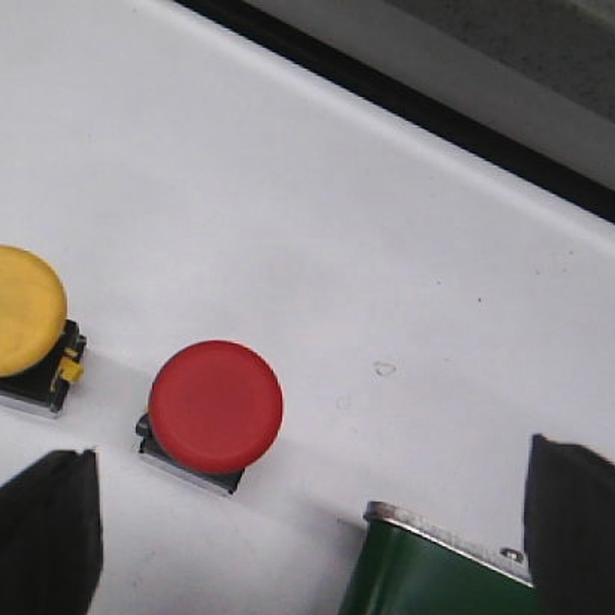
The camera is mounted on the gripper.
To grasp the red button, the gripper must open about 3.8 cm.
